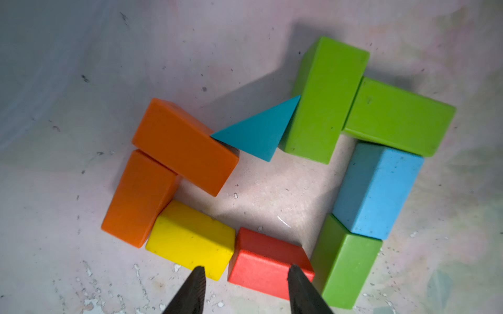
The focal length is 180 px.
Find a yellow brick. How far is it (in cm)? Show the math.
Pixel: (190, 238)
Endpoints: (155, 222), (230, 259)
Span in pixels = sqrt((230 - 155)**2 + (259 - 222)**2) = 84 px
True span ~ 5.8 cm
Distance = focal length * true span / span in pixels = 180 * 5.8 / 84 = 12.4 cm
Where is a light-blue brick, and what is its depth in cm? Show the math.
Pixel: (377, 190)
Endpoints: (359, 234), (391, 148)
Span in pixels = sqrt((391 - 359)**2 + (234 - 148)**2) = 92 px
True span ~ 5.8 cm
Distance = focal length * true span / span in pixels = 180 * 5.8 / 92 = 11.3 cm
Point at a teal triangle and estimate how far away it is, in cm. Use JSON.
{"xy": [258, 132], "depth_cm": 10.4}
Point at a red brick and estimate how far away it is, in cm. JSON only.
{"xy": [266, 261], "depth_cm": 12.9}
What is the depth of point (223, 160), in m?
0.107
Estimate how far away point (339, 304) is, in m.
0.139
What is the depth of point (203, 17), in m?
0.112
